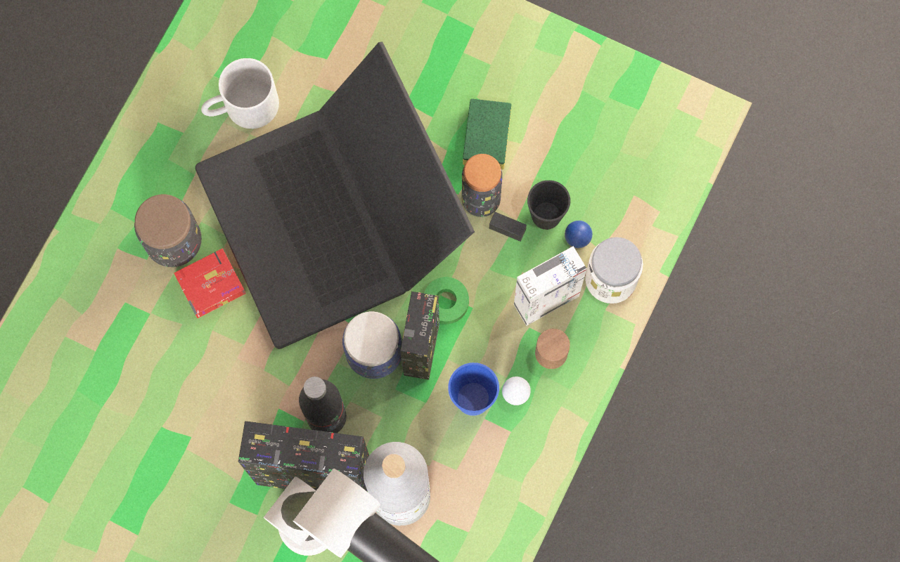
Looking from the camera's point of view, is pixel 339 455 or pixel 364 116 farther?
pixel 364 116

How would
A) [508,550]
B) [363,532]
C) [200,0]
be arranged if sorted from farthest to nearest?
[200,0] > [508,550] > [363,532]

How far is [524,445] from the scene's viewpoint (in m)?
2.66

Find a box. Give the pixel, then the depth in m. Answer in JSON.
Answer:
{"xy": [420, 335], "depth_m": 2.523}

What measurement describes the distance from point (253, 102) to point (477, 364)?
0.57 m

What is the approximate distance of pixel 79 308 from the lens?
2717mm

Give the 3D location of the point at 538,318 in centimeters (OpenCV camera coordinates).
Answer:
(13.5, 5.7, 270.2)

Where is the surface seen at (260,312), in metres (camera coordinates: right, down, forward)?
(-0.289, 0.049, 2.702)

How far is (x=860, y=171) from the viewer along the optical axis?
3565 mm

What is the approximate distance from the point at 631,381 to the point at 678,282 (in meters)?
0.22

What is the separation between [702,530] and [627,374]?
0.33m

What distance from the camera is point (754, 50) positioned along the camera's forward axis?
3.63 meters

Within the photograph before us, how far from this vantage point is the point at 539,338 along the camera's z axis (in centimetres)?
264.0

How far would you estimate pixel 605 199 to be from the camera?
275.6 centimetres

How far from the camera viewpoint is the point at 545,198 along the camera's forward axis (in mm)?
2737

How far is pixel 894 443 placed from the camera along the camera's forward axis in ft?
11.24

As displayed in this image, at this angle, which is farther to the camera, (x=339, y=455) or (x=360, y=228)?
(x=360, y=228)

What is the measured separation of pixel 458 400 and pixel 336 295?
0.809 feet
